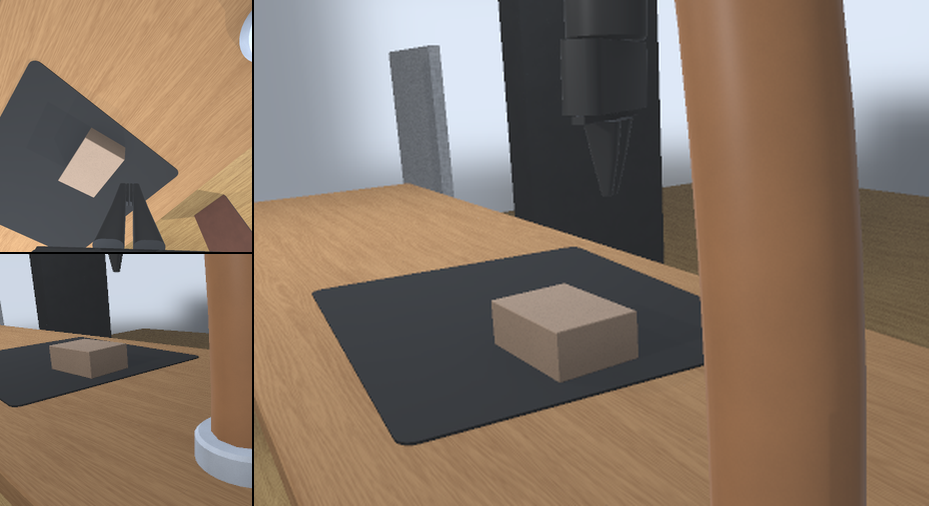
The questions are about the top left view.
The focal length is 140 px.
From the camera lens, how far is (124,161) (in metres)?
0.316

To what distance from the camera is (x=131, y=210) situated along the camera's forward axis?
0.377 m

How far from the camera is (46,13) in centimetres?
21.8

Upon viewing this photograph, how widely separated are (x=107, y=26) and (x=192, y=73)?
0.157 meters

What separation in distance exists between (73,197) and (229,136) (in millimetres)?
381

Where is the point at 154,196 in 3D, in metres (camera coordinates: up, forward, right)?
(-0.175, 0.358, 0.071)

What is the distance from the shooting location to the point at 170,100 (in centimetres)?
26.4

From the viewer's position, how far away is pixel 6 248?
0.457 metres

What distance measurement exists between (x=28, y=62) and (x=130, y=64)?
17.1 cm

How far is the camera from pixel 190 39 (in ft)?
0.742

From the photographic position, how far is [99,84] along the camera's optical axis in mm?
256

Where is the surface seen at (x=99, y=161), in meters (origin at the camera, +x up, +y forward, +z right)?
(-0.065, 0.264, -0.049)

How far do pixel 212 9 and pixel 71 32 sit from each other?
21.4 centimetres

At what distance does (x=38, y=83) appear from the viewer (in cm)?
25.5

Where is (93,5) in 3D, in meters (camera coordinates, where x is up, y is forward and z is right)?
(0.176, 0.213, -0.047)

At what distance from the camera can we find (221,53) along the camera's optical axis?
0.233m
